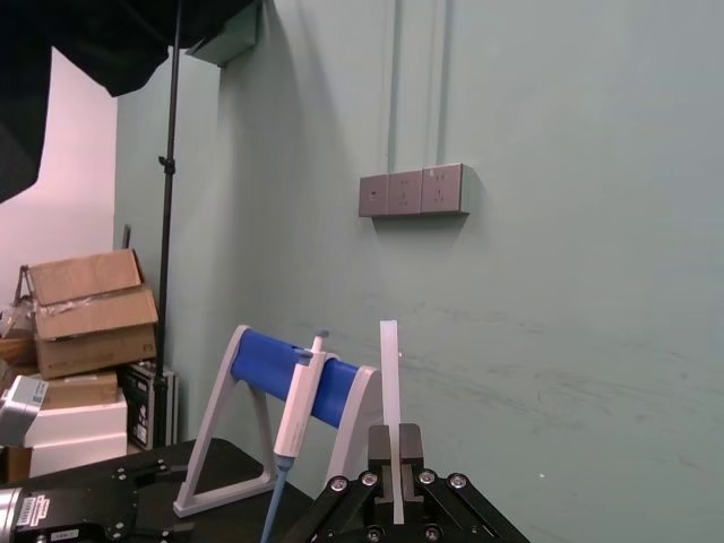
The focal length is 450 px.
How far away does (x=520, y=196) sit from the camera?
2.431 feet

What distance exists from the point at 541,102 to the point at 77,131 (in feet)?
7.786

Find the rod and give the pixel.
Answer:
(390, 396)

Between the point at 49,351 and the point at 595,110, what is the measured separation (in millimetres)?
1829

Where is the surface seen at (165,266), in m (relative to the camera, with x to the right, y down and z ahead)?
(-0.526, -0.032, 1.164)

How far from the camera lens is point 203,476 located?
75.1 centimetres

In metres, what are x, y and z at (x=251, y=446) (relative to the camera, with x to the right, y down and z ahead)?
(-0.354, 0.517, 1.368)

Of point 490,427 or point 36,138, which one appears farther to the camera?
point 36,138

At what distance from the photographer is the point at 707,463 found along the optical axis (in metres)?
0.563

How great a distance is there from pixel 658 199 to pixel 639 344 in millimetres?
201

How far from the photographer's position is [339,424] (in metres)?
0.484

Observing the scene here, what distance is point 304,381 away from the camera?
1.639 feet

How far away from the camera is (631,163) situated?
2.055ft

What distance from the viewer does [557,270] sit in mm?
697

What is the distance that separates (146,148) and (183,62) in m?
0.517

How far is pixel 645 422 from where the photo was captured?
2.003 ft

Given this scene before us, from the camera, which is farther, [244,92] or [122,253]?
[122,253]

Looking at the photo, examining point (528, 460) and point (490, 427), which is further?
point (490, 427)
